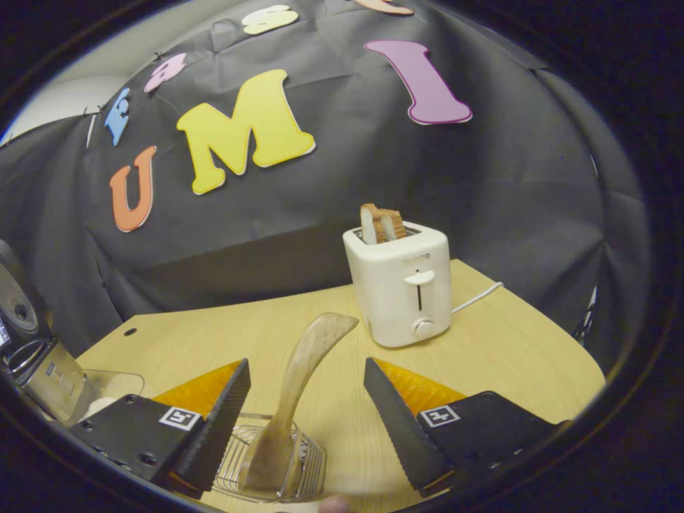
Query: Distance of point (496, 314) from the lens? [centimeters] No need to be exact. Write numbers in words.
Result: Thirty-two centimetres.
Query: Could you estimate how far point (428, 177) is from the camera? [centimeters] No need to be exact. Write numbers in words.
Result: Forty-seven centimetres.
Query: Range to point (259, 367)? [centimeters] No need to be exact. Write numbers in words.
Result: Thirty-one centimetres.
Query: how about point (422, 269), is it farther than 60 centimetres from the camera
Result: No.
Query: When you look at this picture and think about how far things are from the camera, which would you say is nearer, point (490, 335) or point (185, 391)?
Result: Point (185, 391).
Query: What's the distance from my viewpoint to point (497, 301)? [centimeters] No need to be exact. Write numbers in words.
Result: Thirty-five centimetres.
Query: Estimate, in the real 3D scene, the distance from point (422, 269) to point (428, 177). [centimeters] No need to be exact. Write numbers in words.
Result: Thirty centimetres.
